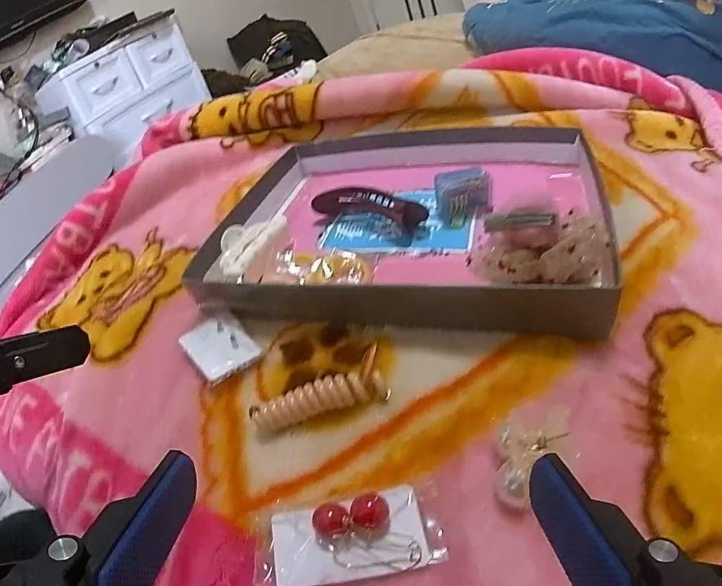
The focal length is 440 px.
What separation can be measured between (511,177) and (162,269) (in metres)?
0.352

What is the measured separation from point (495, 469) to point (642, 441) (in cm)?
7.7

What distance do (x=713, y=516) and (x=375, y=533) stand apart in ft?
0.524

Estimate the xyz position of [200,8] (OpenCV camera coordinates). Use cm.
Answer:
(-81.8, -150.0, 180.1)

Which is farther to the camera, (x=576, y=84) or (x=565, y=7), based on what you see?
(x=565, y=7)

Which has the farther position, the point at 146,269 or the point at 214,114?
the point at 214,114

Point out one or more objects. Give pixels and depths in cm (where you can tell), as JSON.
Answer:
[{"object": "dark hair clip", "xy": [367, 206], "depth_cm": 36.3}, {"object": "grey box", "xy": [424, 307], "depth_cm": 25.5}, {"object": "spiral hair tie", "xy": [321, 403]}, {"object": "pearl clip", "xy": [530, 449]}]

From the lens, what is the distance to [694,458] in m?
0.152

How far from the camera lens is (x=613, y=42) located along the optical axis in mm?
432

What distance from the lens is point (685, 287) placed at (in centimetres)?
23.1

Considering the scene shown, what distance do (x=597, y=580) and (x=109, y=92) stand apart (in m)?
1.634

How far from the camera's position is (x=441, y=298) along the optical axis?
0.245m

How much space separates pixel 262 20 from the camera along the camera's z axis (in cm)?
203.5

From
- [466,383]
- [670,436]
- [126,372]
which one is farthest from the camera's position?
[126,372]

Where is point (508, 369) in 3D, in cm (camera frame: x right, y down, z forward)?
(8.2, 4.1, 23.0)

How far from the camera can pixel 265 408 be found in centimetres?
22.9

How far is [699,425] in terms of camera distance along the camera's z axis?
6.46 inches

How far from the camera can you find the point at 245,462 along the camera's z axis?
223mm
